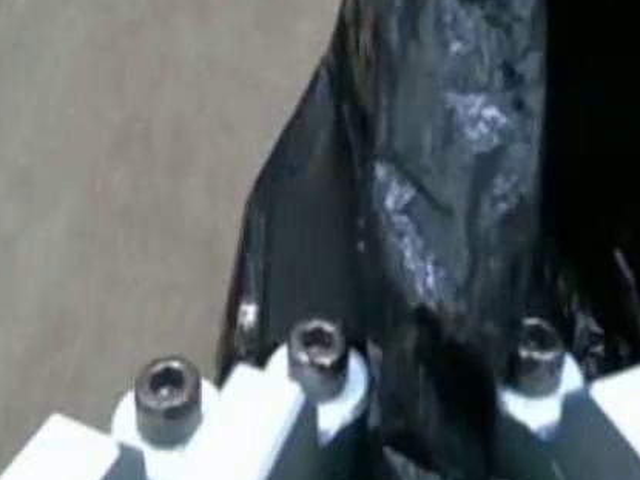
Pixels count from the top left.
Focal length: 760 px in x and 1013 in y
1. What's the camera's distance to pixel (185, 159)? (in inches)
20.1
2. What's the camera's distance to pixel (192, 331)? (in inches)
18.3
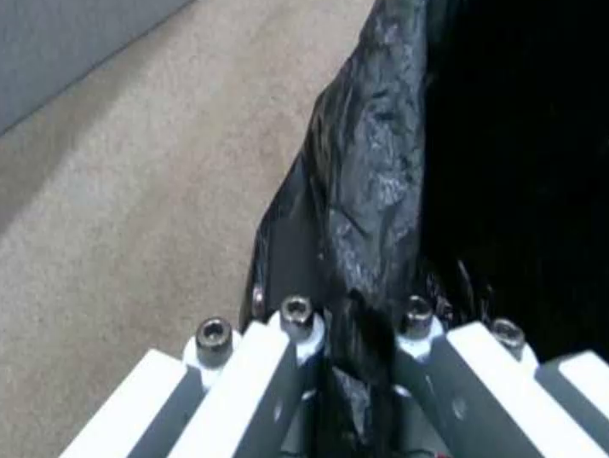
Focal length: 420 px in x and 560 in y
3. What's the camera's distance to pixel (221, 147)? (in inches)
20.9
4. What's the camera's distance to pixel (92, 246)? (in inches)
17.5
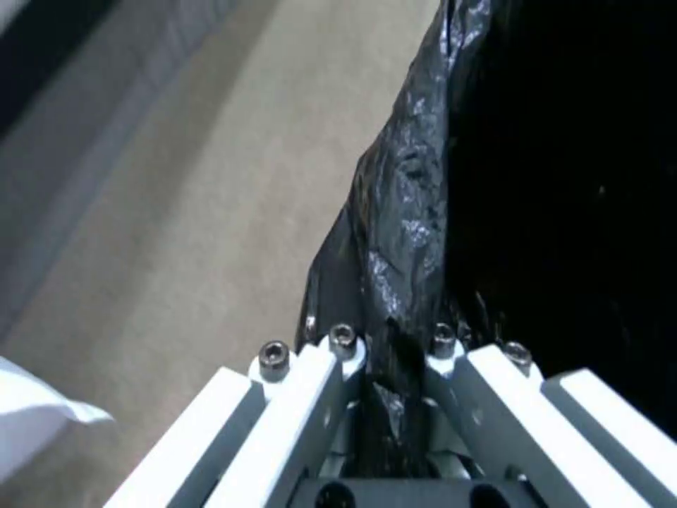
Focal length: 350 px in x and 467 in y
5. What's the camera's distance to pixel (290, 229)? (in inches)
20.3
6. What's the camera's distance to pixel (242, 156)? (in inches)
22.6
